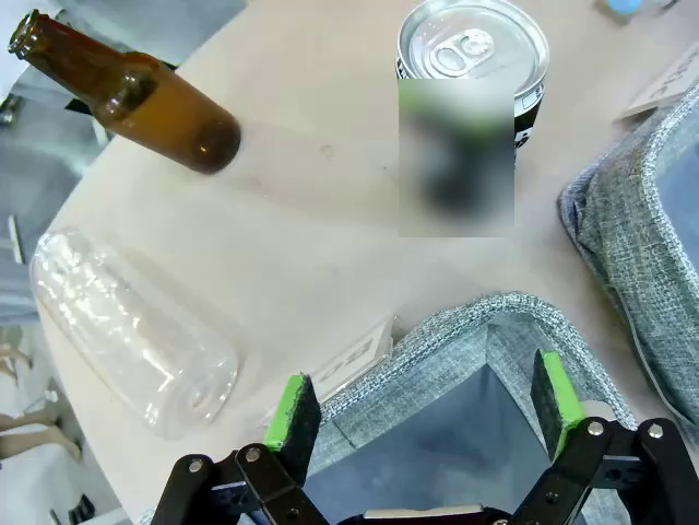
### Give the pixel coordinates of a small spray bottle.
Not found

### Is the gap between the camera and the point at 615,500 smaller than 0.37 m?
Yes

